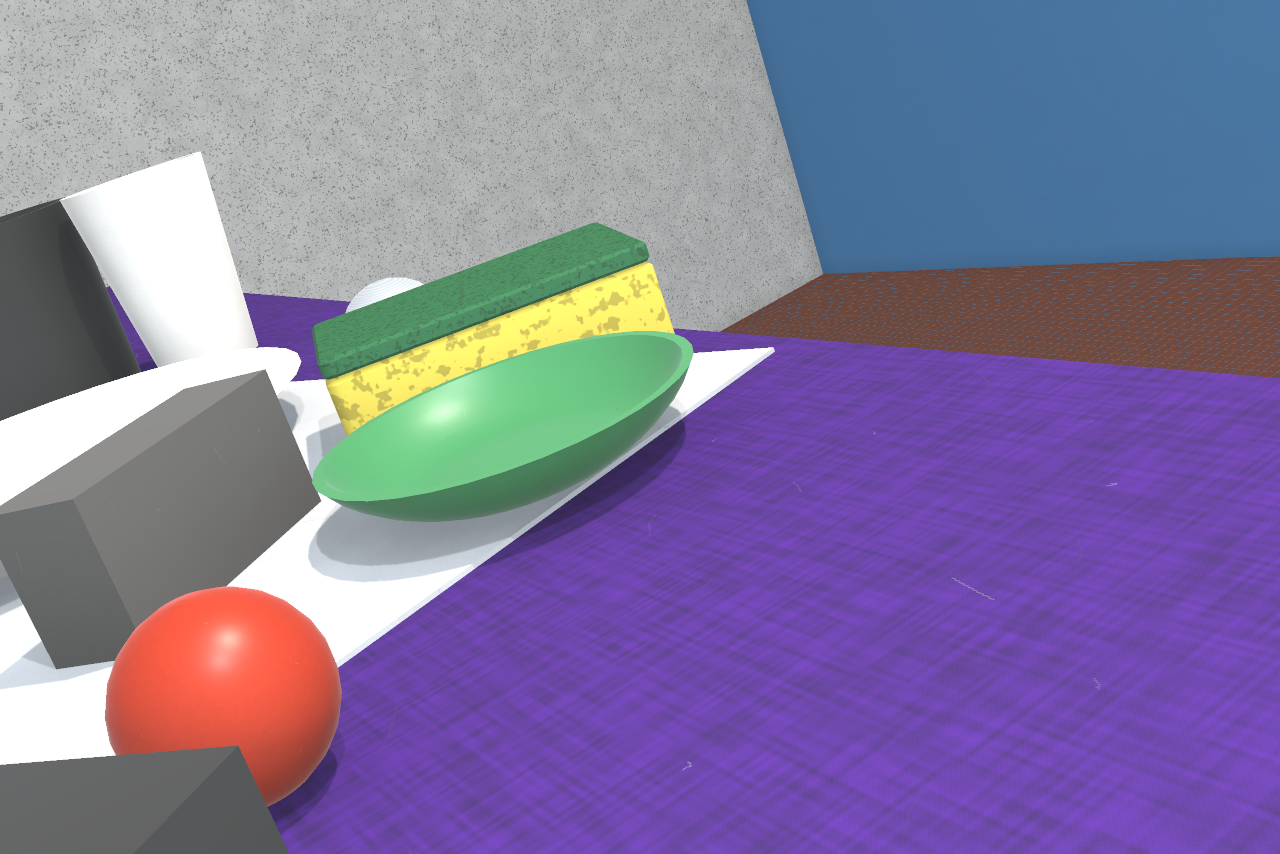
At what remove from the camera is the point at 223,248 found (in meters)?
0.67

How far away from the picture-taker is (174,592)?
341mm

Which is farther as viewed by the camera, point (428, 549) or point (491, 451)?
point (491, 451)

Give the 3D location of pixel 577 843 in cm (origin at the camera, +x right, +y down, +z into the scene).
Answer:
(-0.9, 6.2, 20.4)

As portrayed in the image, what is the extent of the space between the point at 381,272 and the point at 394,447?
3083mm

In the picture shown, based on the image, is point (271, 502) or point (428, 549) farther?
point (271, 502)

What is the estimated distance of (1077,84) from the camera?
11.059ft

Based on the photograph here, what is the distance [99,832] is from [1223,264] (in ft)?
11.24

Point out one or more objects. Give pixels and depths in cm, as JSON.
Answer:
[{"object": "bowl", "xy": [508, 430], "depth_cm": 39.4}, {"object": "block", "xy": [154, 515], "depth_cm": 33.9}]

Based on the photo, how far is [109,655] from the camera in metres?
0.33

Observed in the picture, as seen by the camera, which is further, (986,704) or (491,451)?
(491,451)

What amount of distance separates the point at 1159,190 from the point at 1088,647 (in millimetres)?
3393

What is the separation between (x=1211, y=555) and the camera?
22.4 centimetres

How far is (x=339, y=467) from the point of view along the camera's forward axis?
36.8cm

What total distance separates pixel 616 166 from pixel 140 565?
3562 mm

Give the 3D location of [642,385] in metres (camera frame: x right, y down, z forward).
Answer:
(0.001, -0.011, 0.378)

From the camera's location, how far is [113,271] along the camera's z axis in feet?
2.13

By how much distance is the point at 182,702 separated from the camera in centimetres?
22.3
